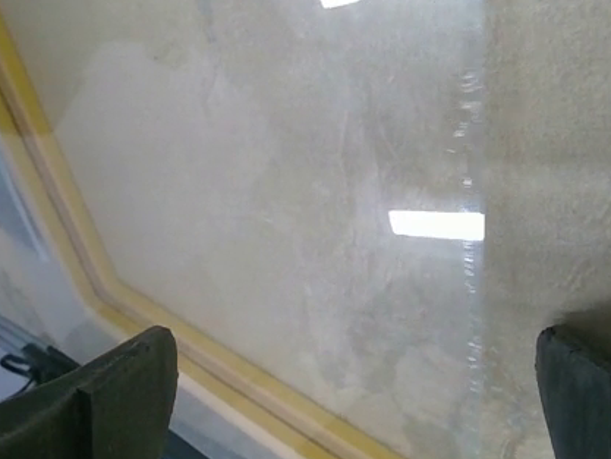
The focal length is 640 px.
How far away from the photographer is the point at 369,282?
18.4 centimetres

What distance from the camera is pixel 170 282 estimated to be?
29.8cm

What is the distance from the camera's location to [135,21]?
20.4 cm

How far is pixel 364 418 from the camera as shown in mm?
231

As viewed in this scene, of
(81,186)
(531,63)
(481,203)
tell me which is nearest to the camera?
(531,63)

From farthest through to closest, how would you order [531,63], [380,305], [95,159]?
[95,159], [380,305], [531,63]

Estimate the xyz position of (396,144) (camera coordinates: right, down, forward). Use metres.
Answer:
(0.022, -0.020, 0.149)

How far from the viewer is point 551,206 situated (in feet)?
0.413

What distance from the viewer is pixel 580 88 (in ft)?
0.359

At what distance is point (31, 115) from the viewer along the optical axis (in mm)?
308

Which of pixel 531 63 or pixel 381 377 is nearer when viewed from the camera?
pixel 531 63

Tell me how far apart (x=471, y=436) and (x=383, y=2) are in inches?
5.00

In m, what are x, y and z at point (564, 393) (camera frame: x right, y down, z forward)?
(0.053, 0.034, 0.124)

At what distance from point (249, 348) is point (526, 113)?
0.596 feet

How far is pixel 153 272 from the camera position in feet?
0.998

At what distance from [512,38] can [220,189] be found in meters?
0.126

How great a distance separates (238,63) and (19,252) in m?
0.367

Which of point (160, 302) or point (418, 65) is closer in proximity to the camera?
point (418, 65)

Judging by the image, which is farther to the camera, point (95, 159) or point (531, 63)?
point (95, 159)

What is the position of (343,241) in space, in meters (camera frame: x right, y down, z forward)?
(0.011, 0.004, 0.184)

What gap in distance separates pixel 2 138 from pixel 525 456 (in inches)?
12.15

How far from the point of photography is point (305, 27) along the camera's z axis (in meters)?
0.152
